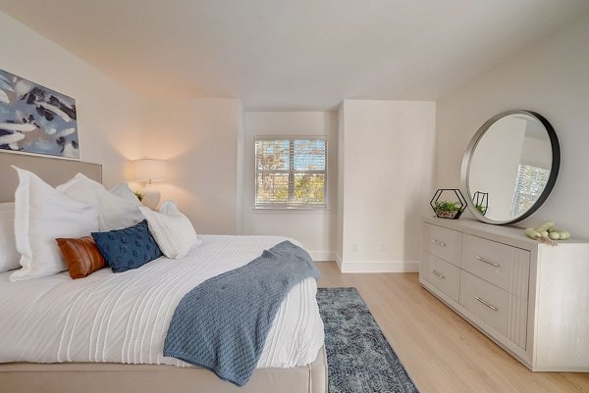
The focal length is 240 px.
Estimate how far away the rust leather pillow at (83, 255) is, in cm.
122.6
